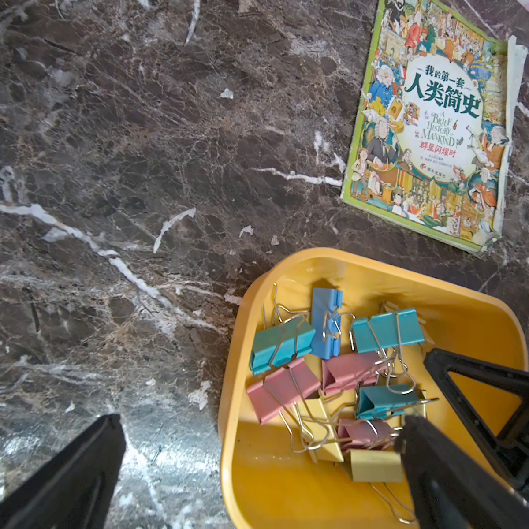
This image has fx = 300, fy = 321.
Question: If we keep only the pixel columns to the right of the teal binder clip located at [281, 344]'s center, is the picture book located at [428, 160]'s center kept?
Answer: yes

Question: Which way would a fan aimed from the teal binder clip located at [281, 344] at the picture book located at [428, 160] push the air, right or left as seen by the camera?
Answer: right

